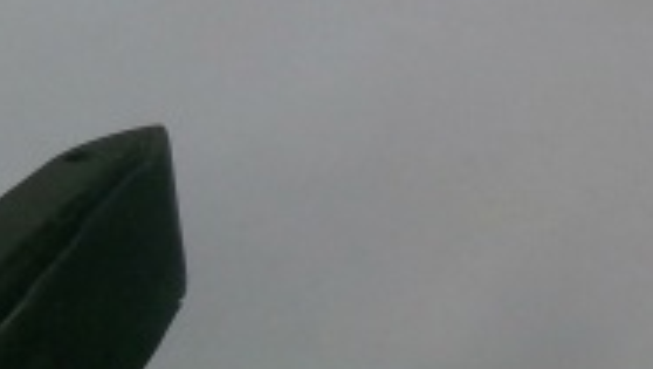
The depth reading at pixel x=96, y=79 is 22.8 centimetres.
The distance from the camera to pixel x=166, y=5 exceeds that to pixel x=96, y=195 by 18.7 centimetres.
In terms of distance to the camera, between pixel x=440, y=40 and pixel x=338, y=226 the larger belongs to pixel x=440, y=40.
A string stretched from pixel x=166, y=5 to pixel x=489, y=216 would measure 13.2 centimetres.
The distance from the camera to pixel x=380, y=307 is 17.1 centimetres.
